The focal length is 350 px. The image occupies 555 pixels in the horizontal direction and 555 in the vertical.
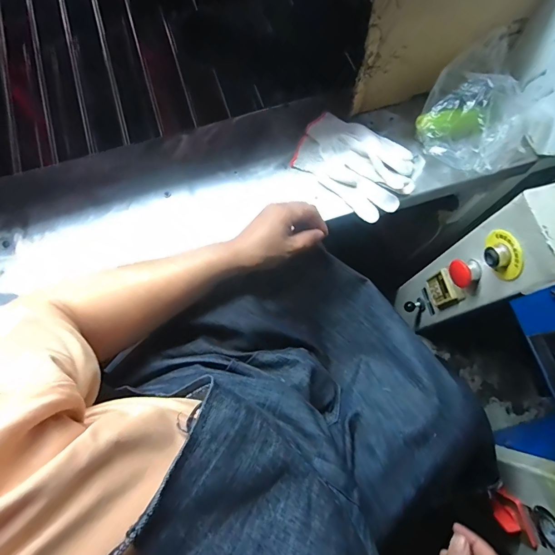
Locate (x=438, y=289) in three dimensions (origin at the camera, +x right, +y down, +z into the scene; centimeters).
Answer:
(25.3, 1.8, 55.6)

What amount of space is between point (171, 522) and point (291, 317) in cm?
32.7

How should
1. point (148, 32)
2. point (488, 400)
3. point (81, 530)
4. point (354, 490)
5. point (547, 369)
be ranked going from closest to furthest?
1. point (81, 530)
2. point (354, 490)
3. point (547, 369)
4. point (488, 400)
5. point (148, 32)

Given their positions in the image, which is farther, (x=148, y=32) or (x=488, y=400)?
(x=148, y=32)

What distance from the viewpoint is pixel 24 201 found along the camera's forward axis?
0.56 m

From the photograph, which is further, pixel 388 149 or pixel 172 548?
pixel 388 149

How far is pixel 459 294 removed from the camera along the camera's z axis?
514mm

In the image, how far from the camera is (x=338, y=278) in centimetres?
51.2

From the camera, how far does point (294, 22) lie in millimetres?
902

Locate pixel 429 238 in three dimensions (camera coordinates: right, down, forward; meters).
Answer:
(0.336, -0.087, 0.783)

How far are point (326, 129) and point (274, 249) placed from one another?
26.5cm

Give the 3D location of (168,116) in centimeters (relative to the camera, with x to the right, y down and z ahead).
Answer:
(-30.5, -45.2, 99.2)

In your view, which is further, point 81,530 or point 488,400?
point 488,400

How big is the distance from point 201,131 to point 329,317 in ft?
1.28

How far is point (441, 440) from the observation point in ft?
1.37

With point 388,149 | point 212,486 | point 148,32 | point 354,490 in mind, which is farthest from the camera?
point 148,32

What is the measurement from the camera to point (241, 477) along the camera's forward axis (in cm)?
21.6

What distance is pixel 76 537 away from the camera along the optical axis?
15.3cm

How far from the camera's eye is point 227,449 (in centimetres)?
22.0

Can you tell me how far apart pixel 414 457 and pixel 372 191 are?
1.211 ft

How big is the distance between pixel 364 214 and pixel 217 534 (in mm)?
453

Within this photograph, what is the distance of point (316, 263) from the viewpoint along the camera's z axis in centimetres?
50.1

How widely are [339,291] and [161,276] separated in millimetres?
252
